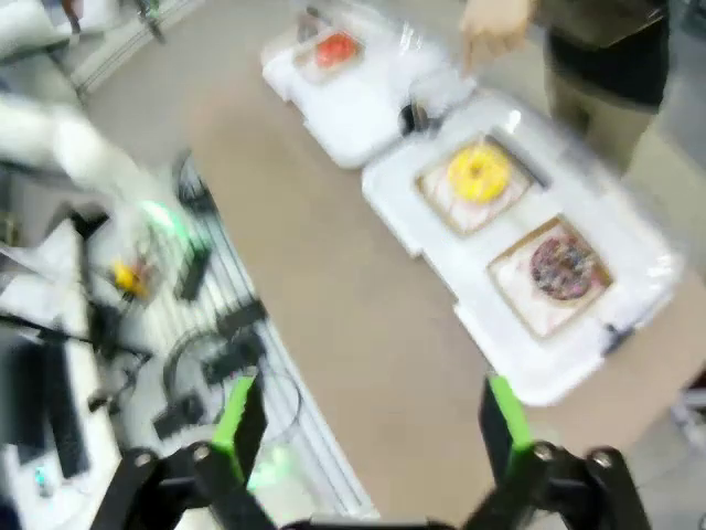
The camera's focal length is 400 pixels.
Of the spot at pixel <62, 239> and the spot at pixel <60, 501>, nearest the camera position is the spot at pixel <60, 501>.
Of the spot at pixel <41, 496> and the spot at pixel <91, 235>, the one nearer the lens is the spot at pixel <41, 496>.
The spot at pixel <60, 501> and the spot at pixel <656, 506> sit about 1603 mm from each other.
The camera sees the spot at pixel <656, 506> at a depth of 744 mm.
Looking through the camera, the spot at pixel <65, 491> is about 704 mm away.
